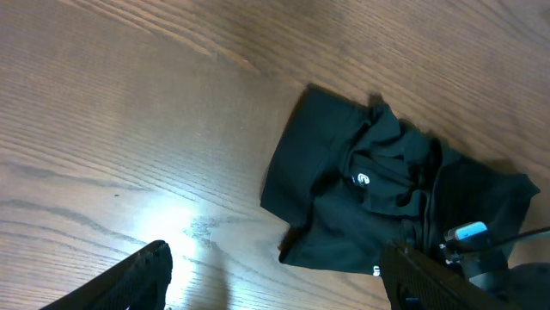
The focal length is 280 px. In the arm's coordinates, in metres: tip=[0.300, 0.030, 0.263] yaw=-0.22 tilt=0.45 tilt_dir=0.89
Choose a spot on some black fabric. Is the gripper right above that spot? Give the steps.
Black fabric: at (432, 190)
Where the gripper would land: (232, 168)
Gap right in the picture ≈ 0.269 m
Gap up in the picture ≈ -0.029 m
Picture right, in the arm's axes = (cos(yaw), sin(yaw)) = (cos(-0.22), sin(-0.22)) = (0.976, -0.218)
Picture up, in the arm's axes = (-sin(yaw), cos(yaw)) = (0.218, 0.976)
Move = gap right × picture right + gap up × picture up = 0.269 × (0.976, -0.218) + (-0.029) × (0.218, 0.976) = (0.256, -0.087) m
Target = tip + move = (0.300, 0.030) + (0.256, -0.087) = (0.556, -0.057) m
Length of the move = √(0.256² + (-0.087)²) = 0.270 m
Lined up (within 0.02 m)? 0.270 ≥ 0.02, so no
